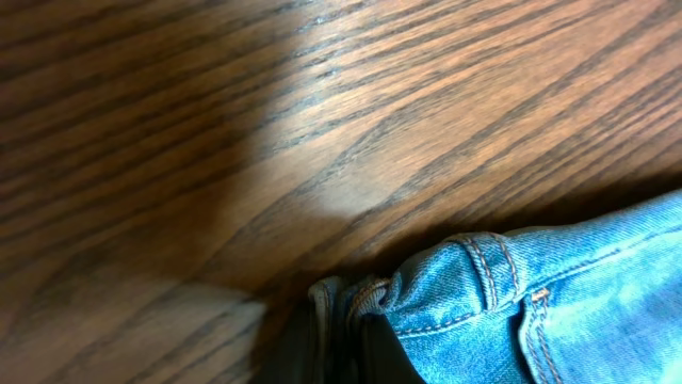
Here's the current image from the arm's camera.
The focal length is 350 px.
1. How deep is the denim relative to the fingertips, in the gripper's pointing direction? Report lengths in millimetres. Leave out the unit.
13
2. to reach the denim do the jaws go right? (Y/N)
Y.
